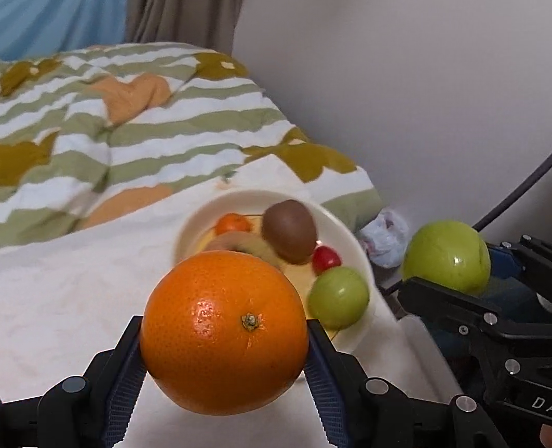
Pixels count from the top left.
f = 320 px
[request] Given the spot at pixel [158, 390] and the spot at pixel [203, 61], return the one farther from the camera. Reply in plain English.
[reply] It would be the spot at pixel [203, 61].
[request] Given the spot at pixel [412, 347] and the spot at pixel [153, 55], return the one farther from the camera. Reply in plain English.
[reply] It would be the spot at pixel [153, 55].
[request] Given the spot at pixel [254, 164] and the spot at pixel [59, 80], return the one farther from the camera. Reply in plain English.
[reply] It would be the spot at pixel [59, 80].
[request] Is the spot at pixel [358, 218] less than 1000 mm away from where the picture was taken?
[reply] yes
